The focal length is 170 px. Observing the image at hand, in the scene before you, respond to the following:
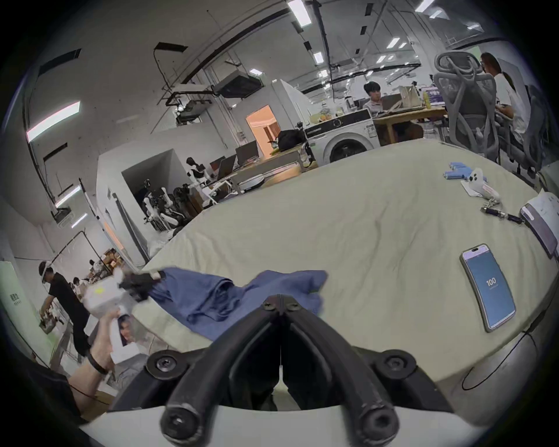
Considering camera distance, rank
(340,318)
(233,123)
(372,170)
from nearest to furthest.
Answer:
(340,318)
(372,170)
(233,123)

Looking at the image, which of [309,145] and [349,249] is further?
[309,145]

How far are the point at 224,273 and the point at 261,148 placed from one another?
21.913 ft

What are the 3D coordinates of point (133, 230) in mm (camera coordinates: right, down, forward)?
(-3516, 153, 2982)

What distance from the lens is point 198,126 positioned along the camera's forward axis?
16.631 ft

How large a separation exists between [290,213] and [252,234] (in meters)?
0.16

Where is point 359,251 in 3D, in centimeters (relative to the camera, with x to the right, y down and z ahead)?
(16.5, 5.6, 31.2)

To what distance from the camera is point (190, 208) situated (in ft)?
15.25

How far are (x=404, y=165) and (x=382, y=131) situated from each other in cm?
88.3

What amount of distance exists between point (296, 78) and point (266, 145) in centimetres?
412.3

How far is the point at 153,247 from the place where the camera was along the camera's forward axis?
2.98 meters

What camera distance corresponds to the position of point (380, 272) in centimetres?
24.7

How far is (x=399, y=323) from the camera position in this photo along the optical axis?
0.16 metres

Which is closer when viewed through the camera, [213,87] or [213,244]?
[213,244]

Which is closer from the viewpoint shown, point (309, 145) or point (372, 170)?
point (372, 170)

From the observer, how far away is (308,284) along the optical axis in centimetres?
27.9

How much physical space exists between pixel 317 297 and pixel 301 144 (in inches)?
50.09

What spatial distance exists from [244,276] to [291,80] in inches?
358.77

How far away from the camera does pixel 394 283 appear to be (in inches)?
8.44

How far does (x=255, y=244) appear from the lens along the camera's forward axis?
518mm

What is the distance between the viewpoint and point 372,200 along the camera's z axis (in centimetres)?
44.0

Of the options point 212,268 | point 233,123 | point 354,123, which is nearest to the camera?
point 212,268

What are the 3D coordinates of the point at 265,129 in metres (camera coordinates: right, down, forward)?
(-0.566, -3.746, 5.877)
